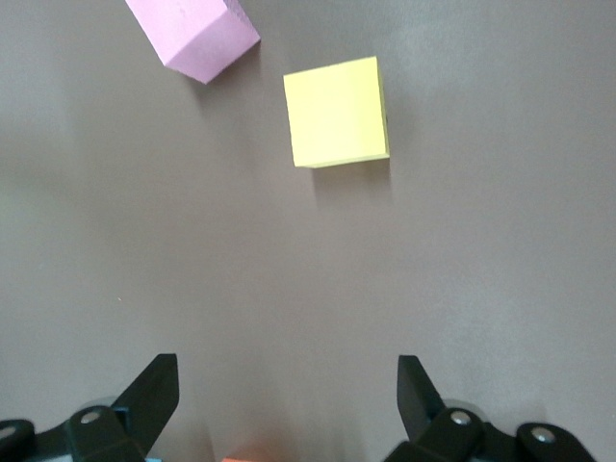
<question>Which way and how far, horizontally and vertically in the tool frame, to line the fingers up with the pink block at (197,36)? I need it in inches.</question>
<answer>2.7 inches left, 7.6 inches up</answer>
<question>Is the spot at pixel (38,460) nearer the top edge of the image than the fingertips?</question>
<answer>No</answer>
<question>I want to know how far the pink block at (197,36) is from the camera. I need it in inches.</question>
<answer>Approx. 10.3 inches</answer>
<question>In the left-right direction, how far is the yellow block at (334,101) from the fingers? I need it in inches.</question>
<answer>1.0 inches right</answer>
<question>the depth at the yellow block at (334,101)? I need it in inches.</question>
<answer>Approx. 9.6 inches</answer>
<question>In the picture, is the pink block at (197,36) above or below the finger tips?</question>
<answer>Above</answer>
